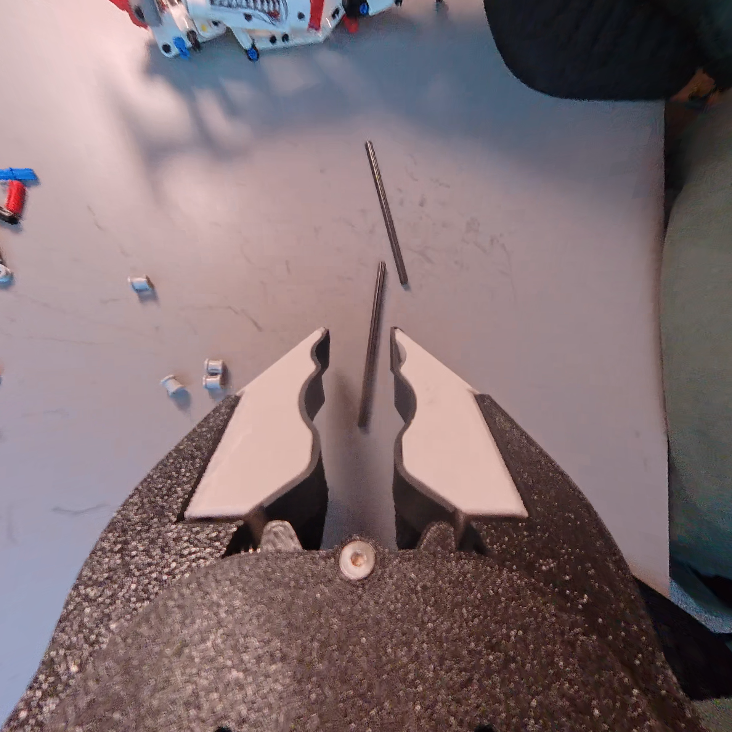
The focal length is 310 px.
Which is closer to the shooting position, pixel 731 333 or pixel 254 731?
pixel 254 731

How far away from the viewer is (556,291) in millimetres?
204

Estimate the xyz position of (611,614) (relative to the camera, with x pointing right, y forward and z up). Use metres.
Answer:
(0.039, 0.049, -0.040)

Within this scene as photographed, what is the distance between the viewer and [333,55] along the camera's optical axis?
0.203 meters

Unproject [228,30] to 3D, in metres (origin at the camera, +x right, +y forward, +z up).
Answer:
(-0.086, 0.191, 0.208)

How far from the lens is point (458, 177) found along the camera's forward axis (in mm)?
206

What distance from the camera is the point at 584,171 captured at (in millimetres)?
228

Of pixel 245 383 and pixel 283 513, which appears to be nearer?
pixel 283 513

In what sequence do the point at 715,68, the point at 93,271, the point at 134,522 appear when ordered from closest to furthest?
the point at 134,522, the point at 93,271, the point at 715,68

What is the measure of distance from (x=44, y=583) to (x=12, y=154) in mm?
203

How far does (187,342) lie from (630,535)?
271 millimetres

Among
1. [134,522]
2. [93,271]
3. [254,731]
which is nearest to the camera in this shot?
[254,731]

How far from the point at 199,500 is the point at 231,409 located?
2.9 cm

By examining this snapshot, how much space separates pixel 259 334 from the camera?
0.533ft

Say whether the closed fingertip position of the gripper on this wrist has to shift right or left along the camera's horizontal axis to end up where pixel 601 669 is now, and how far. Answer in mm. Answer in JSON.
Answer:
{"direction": "right", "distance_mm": 31}

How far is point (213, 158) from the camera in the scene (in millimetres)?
175

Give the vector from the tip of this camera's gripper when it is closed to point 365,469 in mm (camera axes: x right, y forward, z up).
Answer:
(0, 8, -68)

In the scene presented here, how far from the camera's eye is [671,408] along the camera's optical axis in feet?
0.641

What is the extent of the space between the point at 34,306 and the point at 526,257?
27.3 cm

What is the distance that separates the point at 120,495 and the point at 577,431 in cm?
24.5

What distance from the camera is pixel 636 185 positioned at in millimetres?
236

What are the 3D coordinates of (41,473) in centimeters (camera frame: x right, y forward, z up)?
(-14.1, 13.3, -4.7)

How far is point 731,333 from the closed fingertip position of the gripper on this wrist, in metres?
0.204

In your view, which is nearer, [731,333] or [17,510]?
[17,510]

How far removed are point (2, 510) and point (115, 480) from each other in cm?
4.1

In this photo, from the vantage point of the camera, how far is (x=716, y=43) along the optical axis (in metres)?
0.234

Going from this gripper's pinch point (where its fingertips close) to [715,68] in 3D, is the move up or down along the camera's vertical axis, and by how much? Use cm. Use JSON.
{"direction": "up", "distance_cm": 22.3}
